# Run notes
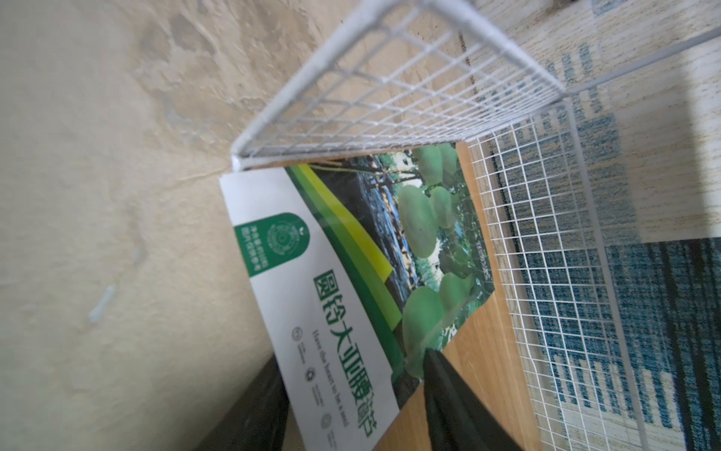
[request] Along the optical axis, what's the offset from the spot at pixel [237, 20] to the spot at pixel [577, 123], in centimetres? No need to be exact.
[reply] Roughly 16 cm.
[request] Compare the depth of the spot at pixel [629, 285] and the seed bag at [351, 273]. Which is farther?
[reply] The spot at pixel [629, 285].
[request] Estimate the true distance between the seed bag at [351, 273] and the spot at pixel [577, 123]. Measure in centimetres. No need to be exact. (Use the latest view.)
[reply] Roughly 31 cm.
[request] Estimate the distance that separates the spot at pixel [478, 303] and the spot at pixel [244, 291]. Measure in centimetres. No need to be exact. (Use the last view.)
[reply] Roughly 16 cm.
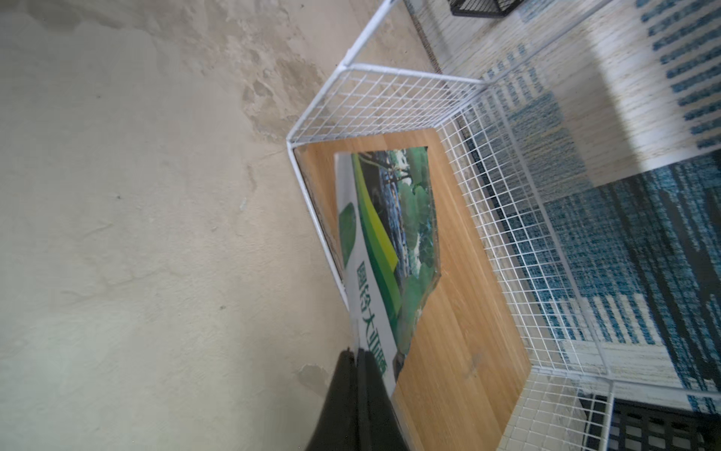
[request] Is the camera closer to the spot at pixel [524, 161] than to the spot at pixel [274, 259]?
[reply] No.
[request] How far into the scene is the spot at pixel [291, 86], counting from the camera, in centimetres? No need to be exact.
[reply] Roughly 22 cm.
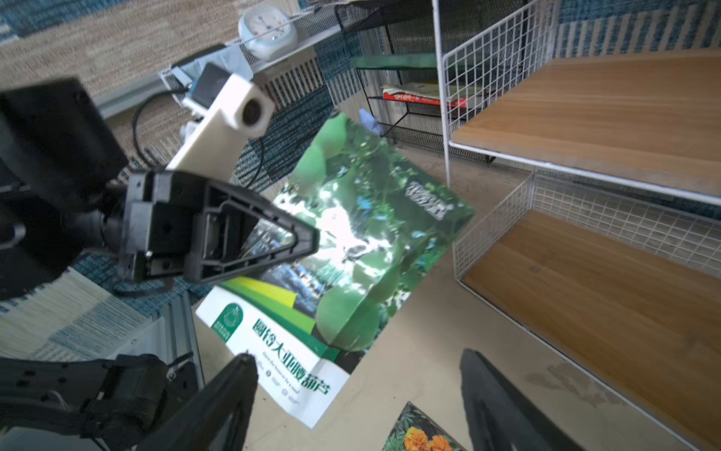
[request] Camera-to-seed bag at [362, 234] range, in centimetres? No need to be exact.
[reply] Roughly 16 cm.
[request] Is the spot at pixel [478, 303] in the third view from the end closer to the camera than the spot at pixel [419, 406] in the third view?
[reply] Yes.
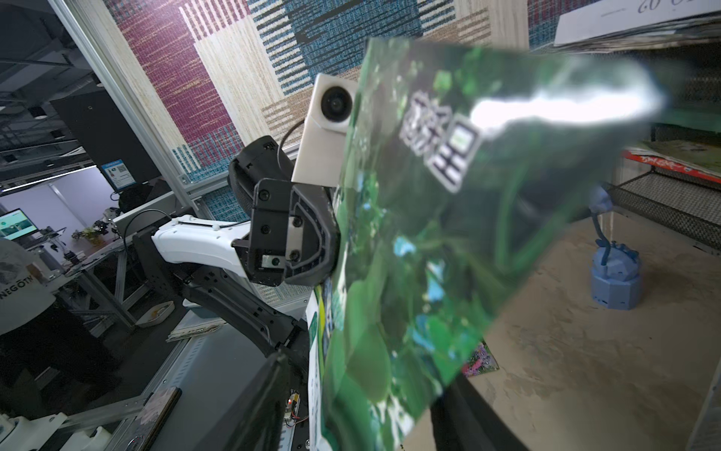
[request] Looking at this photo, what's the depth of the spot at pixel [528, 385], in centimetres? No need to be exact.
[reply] Roughly 39 cm.
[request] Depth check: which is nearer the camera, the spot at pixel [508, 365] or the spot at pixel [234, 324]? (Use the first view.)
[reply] The spot at pixel [234, 324].
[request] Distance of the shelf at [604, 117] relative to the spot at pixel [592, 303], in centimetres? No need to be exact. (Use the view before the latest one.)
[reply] Roughly 25 cm.
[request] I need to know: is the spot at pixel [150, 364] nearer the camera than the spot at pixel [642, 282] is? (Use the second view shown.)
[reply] Yes.
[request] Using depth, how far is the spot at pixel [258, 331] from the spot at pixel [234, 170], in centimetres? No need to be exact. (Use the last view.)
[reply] Roughly 29 cm.
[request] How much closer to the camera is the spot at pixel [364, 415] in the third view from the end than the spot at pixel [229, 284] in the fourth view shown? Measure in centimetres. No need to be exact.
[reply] 37 cm.
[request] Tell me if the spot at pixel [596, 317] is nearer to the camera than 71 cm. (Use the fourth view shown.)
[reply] Yes.
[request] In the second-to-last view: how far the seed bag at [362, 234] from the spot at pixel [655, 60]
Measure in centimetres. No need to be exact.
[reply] Roughly 33 cm.
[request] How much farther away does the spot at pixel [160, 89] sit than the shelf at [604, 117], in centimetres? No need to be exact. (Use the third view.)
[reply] Roughly 28 cm.
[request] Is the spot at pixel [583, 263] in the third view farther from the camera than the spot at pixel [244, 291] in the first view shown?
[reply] Yes.
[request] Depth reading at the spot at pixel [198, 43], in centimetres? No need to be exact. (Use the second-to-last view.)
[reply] Roughly 50 cm.
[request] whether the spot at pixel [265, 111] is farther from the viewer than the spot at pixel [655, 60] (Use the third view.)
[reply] No.
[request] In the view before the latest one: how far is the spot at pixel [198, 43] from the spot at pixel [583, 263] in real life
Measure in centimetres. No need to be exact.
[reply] Roughly 77 cm.
